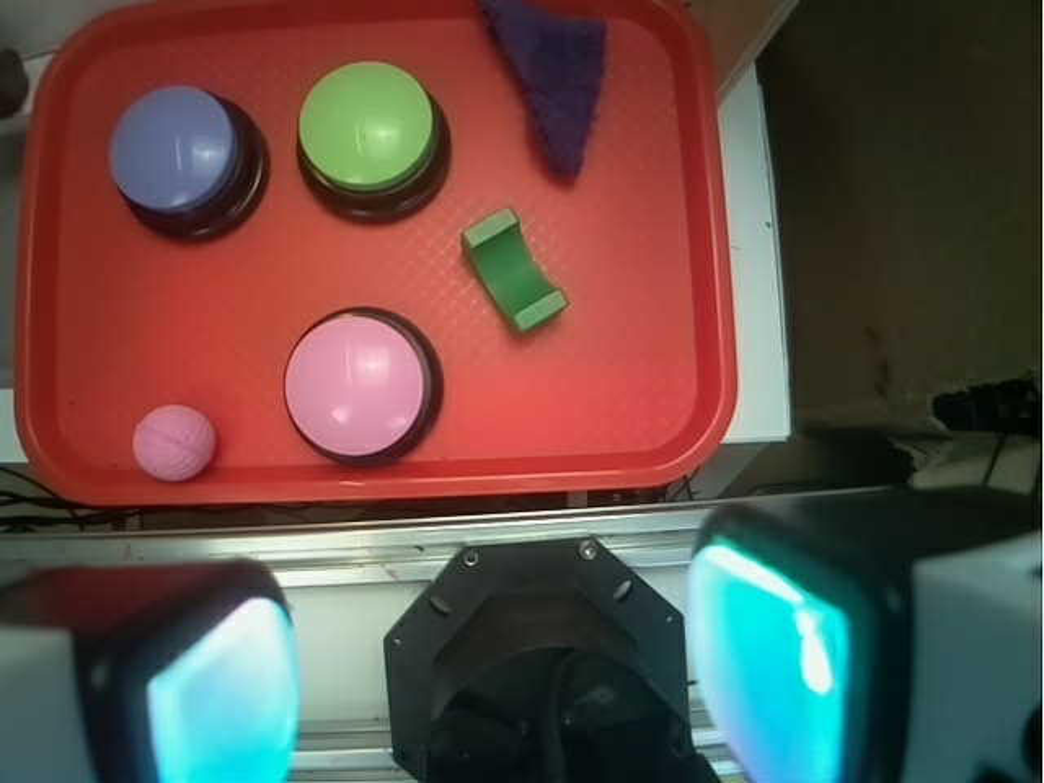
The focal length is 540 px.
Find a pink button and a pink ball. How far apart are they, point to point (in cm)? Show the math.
Pink button: pixel (359, 384), depth ≈ 27.5 cm
Pink ball: pixel (172, 442), depth ≈ 27.5 cm
Offset in the image plane ≈ 10.4 cm
Depth offset = 27.5 − 27.5 = 0.0 cm
Total distance = √(offset in the image plane² + depth offset²) = √(10.4² + 0.0²) = 10.4 cm
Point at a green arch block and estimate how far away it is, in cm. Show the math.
Position in the image: (513, 273)
Edge pixels: (481, 222), (543, 324)
Apparent span = √((543 − 481)² + (324 − 222)²) = 119 px
Actual span ≈ 6.3 cm
Depth = focal length × actual span ÷ apparent span = 540 × 6.3 ÷ 119 = 28.6 cm
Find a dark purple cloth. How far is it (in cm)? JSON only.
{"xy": [552, 67], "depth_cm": 29.8}
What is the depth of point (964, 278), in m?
0.248
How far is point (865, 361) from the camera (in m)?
0.320
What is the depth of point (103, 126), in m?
0.306
